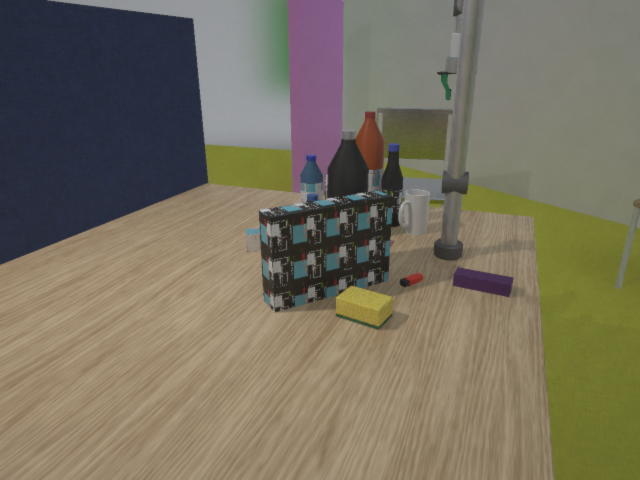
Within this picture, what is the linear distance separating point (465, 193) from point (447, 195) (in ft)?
0.131

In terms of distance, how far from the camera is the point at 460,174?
1.050m

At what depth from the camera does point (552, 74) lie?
355.0 centimetres

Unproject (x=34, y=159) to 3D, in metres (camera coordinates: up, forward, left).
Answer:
(0.198, 1.151, 0.702)

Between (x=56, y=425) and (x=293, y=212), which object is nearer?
(x=56, y=425)

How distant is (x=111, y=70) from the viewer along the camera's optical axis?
1.333 m

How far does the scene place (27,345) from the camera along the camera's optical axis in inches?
31.14

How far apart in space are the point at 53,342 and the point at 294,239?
44.9 cm

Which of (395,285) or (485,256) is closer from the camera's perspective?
(395,285)

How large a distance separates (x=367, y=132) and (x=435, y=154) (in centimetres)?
141.3

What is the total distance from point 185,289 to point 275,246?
261 mm

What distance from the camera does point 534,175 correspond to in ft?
12.601

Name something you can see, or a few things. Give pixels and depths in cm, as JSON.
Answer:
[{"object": "sponge", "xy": [364, 307], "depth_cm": 83.1}, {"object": "box", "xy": [324, 247], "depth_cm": 90.0}]

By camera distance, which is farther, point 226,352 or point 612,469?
point 612,469

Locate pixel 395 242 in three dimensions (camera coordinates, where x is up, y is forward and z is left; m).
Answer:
(-0.007, 1.229, -0.198)

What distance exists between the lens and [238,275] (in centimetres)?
104.5

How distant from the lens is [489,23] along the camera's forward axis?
3922 millimetres

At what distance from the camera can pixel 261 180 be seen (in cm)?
458.6
